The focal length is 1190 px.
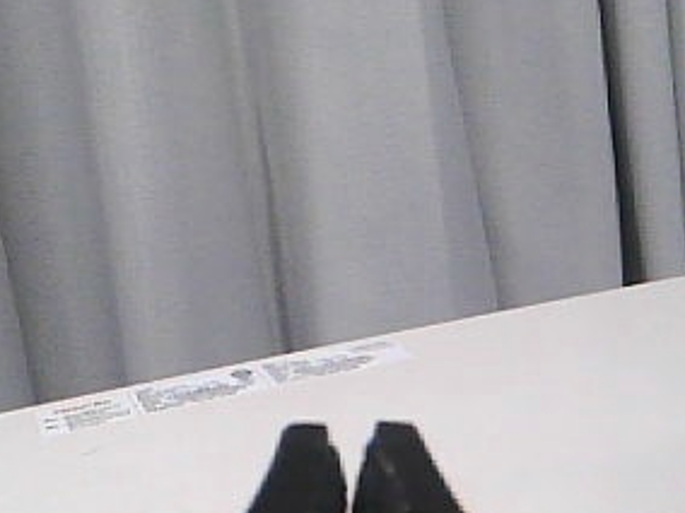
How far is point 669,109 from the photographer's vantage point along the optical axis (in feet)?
2.458

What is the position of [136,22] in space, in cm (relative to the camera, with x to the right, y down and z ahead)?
(-10.6, -12.1, 60.7)

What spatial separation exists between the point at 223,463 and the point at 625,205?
17.53 inches

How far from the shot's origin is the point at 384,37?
654 mm

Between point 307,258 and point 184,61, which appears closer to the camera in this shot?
point 184,61

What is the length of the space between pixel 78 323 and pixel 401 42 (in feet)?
0.785

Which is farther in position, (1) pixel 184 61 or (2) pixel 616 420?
(1) pixel 184 61

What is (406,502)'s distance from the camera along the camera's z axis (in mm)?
94

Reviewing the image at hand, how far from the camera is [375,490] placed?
0.315 ft

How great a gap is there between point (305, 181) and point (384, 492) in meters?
0.589

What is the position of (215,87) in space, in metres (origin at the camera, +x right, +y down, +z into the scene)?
(-0.071, -0.095, 0.660)

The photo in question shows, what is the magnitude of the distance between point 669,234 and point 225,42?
1.040ft

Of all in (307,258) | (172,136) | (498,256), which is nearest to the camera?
(172,136)

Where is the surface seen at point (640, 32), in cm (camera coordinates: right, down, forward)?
(18.5, -13.9, 72.9)

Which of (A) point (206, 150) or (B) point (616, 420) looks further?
(A) point (206, 150)

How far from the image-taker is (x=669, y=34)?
0.745 meters

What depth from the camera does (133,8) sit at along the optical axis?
0.604 m

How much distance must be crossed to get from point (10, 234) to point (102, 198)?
51mm

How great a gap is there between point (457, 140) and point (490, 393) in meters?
0.264

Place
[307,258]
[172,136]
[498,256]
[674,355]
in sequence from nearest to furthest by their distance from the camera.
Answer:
[674,355] → [172,136] → [307,258] → [498,256]

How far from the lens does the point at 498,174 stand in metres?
0.739

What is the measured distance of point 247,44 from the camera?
2.215 ft

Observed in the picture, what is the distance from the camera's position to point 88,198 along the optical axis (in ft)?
2.122
